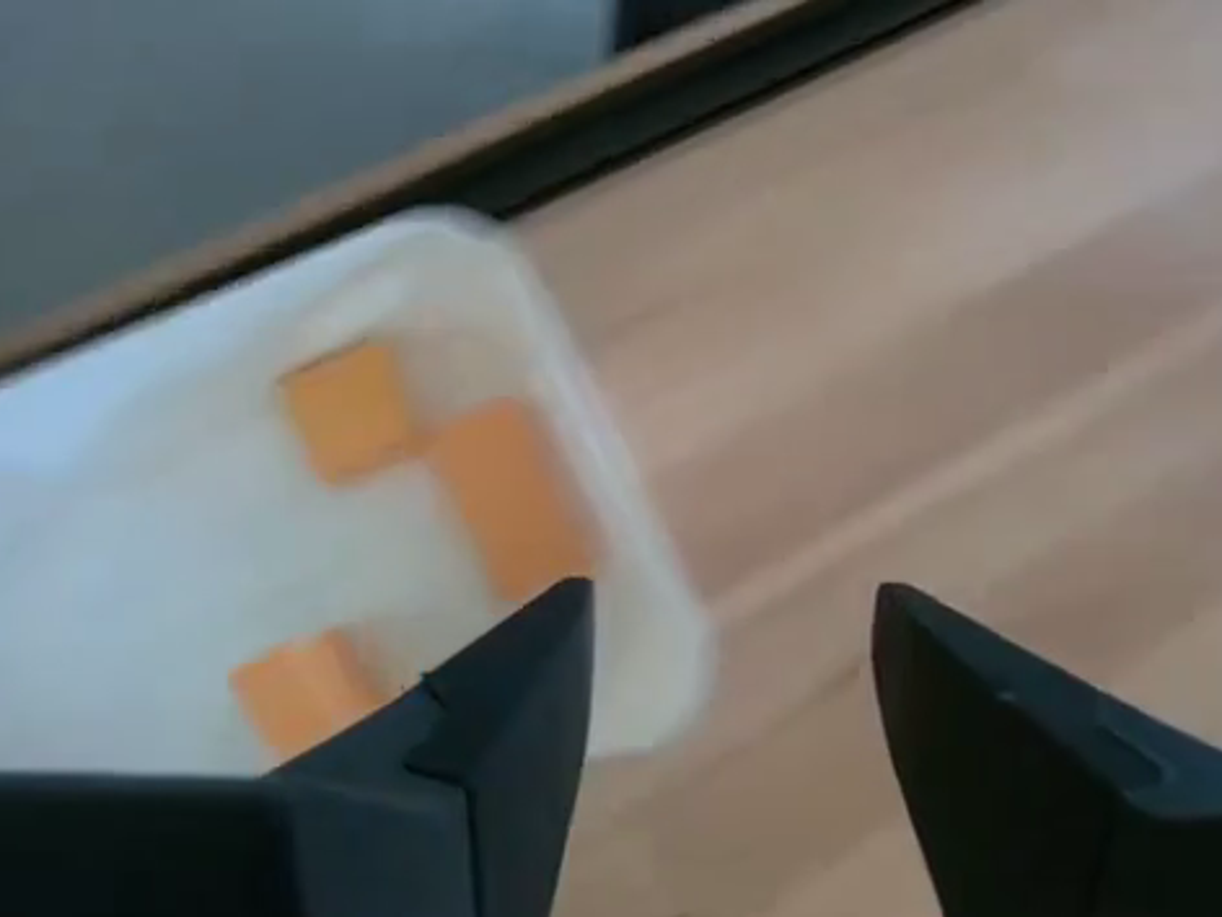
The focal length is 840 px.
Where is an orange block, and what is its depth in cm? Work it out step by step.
Location: (493, 462)
Edges: (466, 524), (563, 475)
Apparent size = sqrt((563 - 466)^2 + (524 - 475)^2) = 109 px
Actual size ≈ 3.3 cm
Distance = focal length * actual size / apparent size = 840 * 3.3 / 109 = 25.4 cm
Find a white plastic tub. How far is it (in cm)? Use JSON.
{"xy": [91, 540], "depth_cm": 23.5}
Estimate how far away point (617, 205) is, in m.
0.278
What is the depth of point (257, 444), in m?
0.238
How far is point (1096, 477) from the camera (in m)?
0.294
